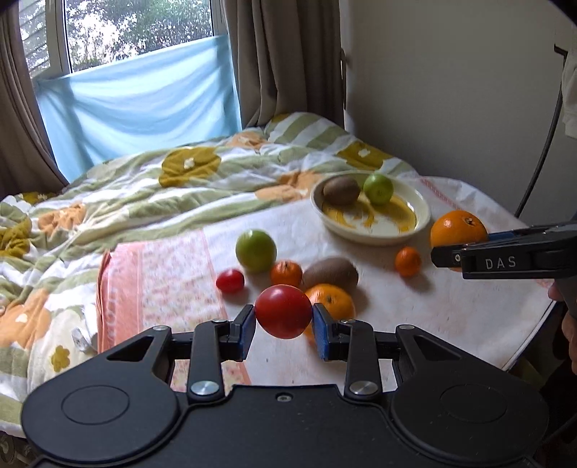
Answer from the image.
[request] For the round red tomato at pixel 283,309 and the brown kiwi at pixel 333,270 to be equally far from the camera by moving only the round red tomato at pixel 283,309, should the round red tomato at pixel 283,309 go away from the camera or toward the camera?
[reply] away from the camera
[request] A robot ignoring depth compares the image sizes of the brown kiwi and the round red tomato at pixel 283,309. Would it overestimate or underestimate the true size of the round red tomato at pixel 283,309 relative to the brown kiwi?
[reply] overestimate
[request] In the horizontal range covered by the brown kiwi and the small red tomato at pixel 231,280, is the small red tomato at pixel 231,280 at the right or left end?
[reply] left
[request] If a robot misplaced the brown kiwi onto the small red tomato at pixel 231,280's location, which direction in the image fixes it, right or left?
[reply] right
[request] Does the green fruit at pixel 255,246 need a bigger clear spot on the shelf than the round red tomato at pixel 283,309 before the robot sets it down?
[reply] yes
